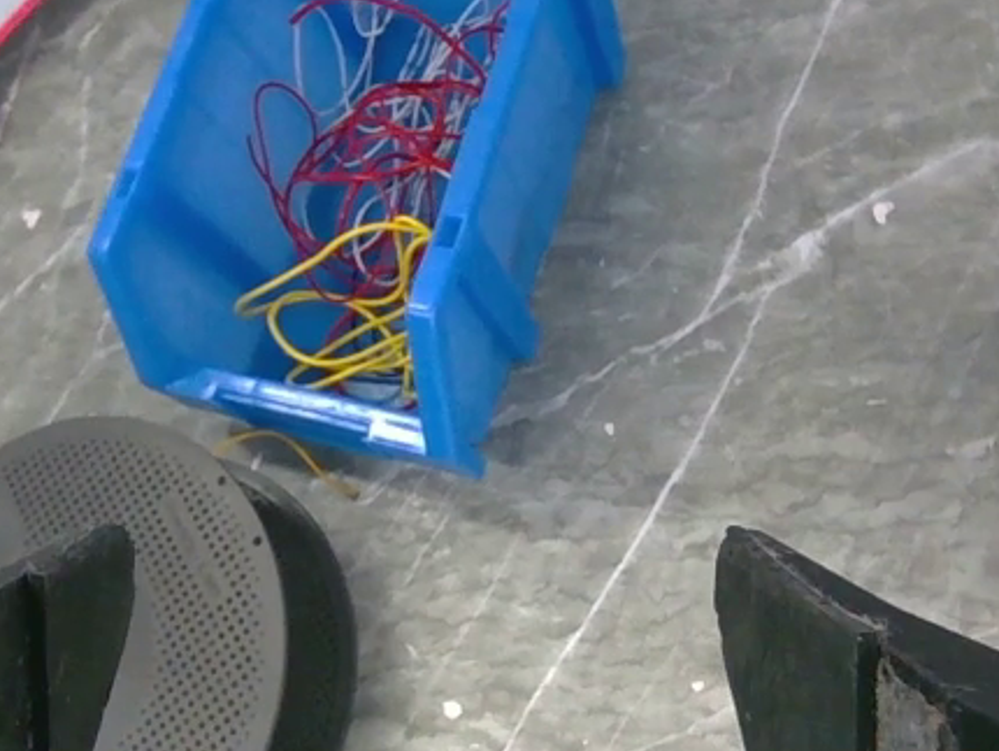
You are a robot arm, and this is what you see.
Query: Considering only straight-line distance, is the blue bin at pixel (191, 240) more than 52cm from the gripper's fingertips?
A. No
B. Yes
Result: A. No
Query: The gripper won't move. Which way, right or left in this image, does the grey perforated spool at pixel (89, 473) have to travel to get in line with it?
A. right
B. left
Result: A. right
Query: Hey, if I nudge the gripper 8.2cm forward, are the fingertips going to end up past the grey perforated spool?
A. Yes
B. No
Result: B. No
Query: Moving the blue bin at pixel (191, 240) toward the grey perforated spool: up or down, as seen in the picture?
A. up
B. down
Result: B. down
